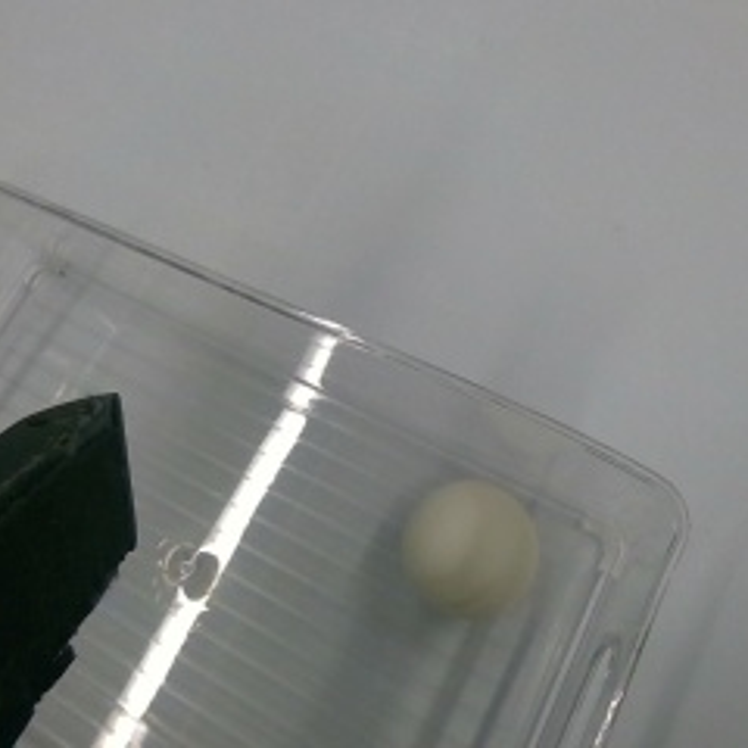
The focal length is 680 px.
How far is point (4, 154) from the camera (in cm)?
30.5
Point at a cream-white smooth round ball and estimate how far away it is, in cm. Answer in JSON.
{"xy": [469, 537], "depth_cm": 20.2}
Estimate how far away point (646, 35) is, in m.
0.28
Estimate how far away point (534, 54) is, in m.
0.29
